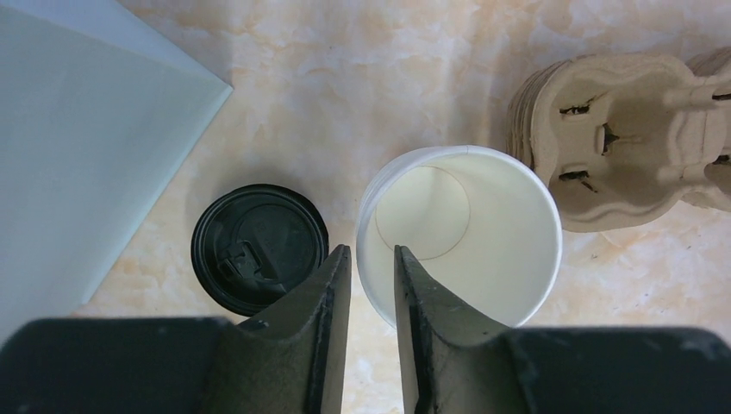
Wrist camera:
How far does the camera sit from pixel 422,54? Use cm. 27.6 centimetres
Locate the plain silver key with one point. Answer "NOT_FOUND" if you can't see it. NOT_FOUND
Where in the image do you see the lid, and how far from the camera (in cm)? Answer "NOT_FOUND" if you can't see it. 259,248, 27.0 centimetres
